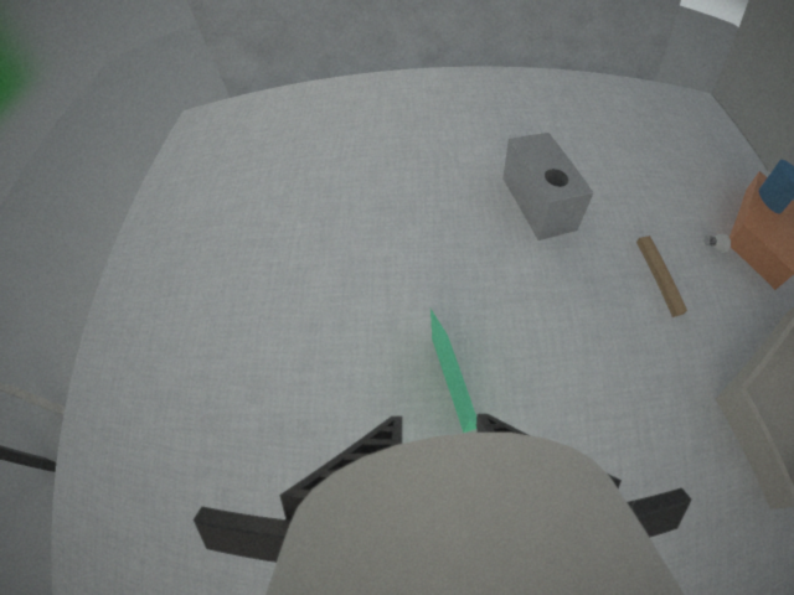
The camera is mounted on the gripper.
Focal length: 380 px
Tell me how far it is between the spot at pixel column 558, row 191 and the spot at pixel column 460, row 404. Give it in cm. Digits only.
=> 21
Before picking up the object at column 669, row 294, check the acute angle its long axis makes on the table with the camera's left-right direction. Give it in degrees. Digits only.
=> 80
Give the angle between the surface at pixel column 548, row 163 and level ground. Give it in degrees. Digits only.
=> 2
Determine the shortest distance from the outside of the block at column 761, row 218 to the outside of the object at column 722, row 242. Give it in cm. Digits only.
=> 1
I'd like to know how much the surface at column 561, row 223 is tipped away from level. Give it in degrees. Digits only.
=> 90
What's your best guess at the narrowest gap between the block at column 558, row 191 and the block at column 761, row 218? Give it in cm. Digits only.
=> 21
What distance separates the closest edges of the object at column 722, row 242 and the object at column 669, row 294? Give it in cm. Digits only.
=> 8
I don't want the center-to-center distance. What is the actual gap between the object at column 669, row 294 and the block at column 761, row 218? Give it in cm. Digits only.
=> 12
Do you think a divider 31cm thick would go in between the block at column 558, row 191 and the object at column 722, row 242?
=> No.
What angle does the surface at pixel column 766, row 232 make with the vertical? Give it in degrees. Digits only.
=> 90
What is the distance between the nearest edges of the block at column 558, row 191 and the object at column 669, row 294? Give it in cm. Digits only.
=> 7
